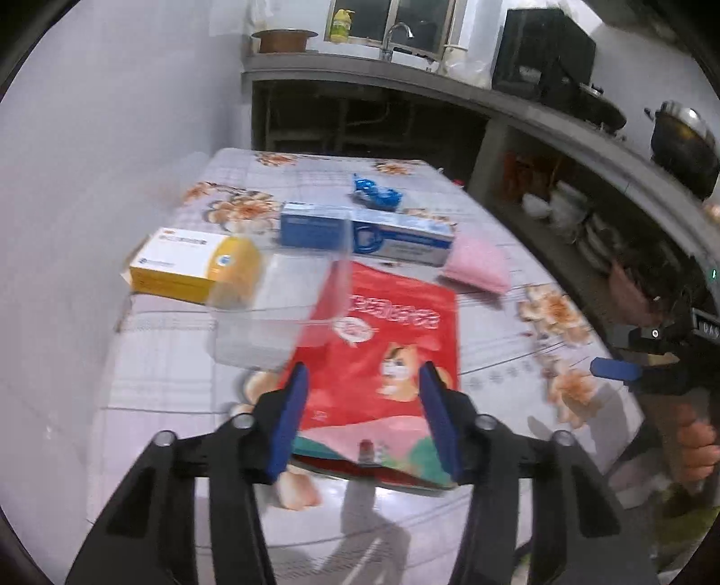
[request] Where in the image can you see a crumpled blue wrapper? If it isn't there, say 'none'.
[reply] (x=376, y=191)
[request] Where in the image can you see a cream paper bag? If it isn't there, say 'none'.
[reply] none
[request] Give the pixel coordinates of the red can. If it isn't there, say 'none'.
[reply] none
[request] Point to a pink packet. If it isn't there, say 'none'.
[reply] (x=477, y=266)
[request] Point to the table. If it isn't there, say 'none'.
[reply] (x=149, y=383)
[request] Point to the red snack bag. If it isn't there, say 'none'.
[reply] (x=392, y=360)
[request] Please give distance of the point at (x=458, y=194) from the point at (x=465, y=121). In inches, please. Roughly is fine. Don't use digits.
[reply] Forty-two inches
